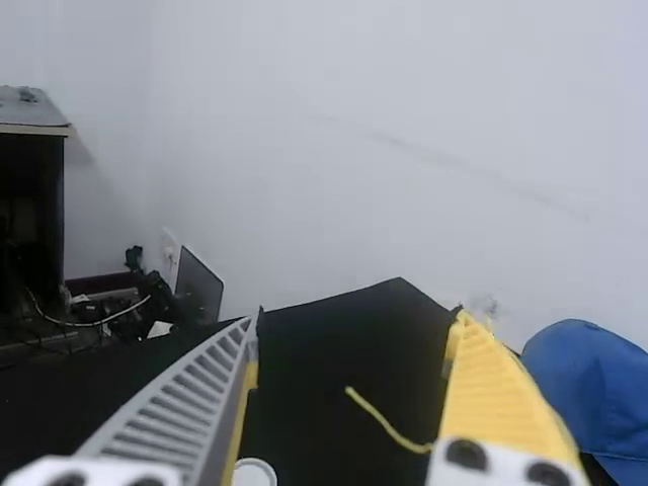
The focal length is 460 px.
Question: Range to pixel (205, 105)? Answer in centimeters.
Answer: 127.6

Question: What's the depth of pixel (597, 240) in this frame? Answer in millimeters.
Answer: 571

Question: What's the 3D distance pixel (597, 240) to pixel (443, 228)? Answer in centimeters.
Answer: 22.0

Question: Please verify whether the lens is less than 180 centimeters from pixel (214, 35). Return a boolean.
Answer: true

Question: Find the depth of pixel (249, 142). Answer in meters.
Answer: 1.139

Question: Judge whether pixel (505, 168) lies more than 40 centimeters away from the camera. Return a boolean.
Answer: true

